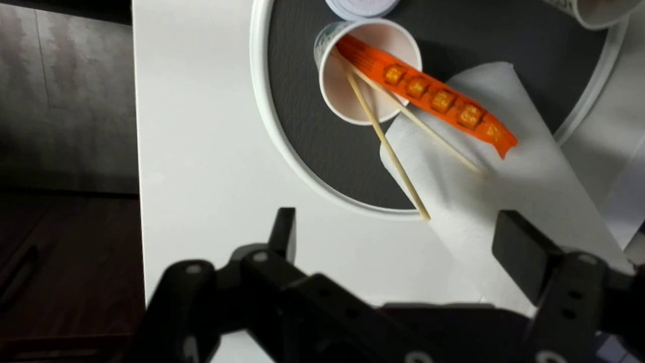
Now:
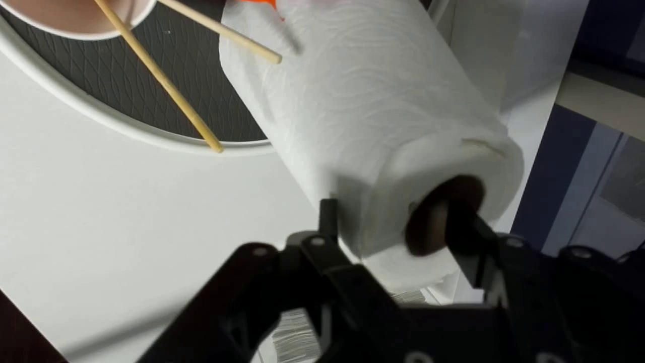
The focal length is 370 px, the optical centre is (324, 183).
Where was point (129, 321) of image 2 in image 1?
hidden
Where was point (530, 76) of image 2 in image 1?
[608, 227]
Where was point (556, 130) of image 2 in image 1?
hidden
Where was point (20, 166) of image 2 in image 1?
[212, 172]
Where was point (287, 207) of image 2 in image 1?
[369, 267]
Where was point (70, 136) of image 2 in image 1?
[254, 162]
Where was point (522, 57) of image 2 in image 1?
[606, 210]
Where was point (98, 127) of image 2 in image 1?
[274, 162]
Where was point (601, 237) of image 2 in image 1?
out of view
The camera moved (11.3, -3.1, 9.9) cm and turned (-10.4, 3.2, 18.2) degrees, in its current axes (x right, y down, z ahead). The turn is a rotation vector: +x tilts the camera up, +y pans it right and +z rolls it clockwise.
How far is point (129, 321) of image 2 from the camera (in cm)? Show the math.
Same point in image 1: hidden, so can't triangulate
Estimated depth ≈ 51.6 cm
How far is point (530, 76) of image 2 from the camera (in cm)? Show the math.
Same point in image 1: (608, 227)
Lens distortion: small
Without the rotation = (608, 227) rotated by (10.4, -3.2, -18.2) degrees = (570, 75)
Parallax in x = 570 - 530 = 40 px
Pixels from centre = 570 - 324 = 246 px
Depth = (focal length * move right - pixels from centre * move ahead) / parallax = (370 * 11.3 - 246 * 9.9) / 40 = (4181 - 2435.4) / 40 = 1745.6 / 40 = 43.6 cm
